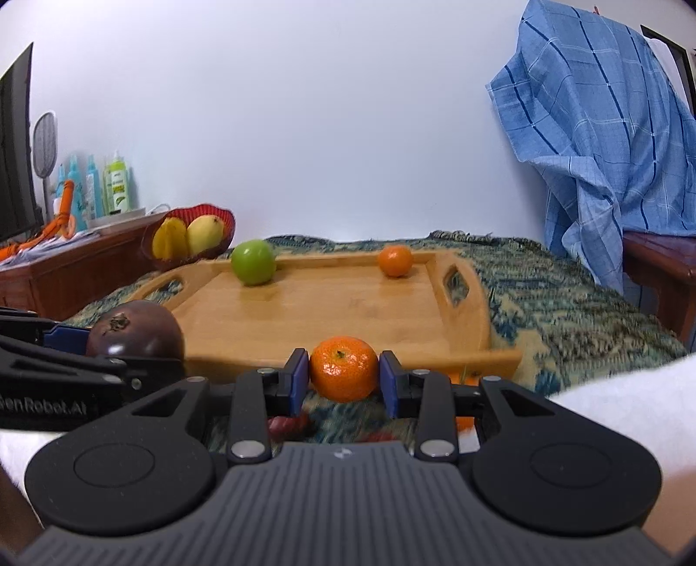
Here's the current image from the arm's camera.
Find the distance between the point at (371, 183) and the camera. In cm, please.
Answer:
77.0cm.
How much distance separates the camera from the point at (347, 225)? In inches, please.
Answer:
31.8in.
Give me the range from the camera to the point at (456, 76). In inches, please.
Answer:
25.9in.
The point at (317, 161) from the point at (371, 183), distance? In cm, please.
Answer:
14.4cm.
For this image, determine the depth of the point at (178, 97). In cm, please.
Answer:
75.5cm.
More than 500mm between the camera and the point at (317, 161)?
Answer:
Yes.
